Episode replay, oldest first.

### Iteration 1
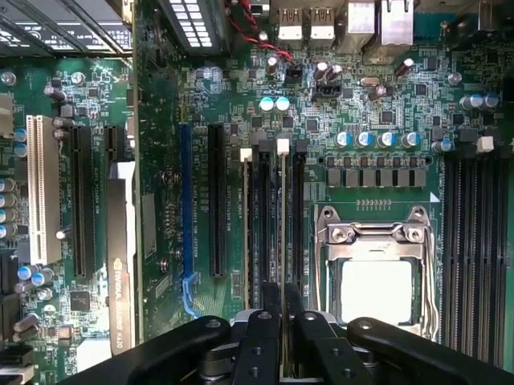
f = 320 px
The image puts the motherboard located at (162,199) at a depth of 148 millimeters.

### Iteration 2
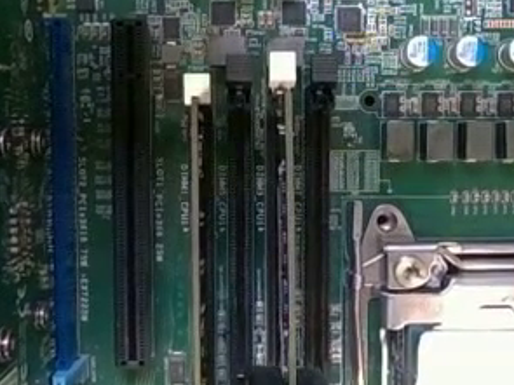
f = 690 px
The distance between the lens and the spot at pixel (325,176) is 182 millimeters.
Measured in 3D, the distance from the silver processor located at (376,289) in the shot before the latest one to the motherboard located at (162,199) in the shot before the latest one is 136 millimeters.
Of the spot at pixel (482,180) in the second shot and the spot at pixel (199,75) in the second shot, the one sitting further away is the spot at pixel (482,180) in the second shot.
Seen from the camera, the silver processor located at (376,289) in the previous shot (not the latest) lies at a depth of 190 millimeters.
